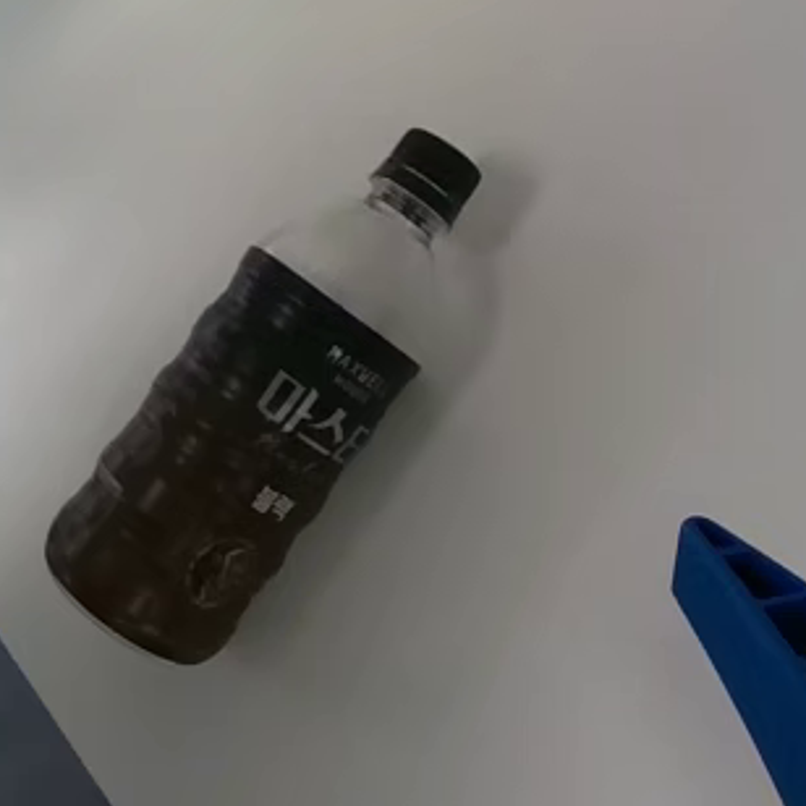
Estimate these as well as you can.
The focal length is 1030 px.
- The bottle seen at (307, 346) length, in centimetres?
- Somewhere around 18.2 cm.
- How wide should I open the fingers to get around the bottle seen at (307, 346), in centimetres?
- Roughly 6.4 cm.
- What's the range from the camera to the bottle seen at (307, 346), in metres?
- Roughly 0.307 m from the viewpoint.
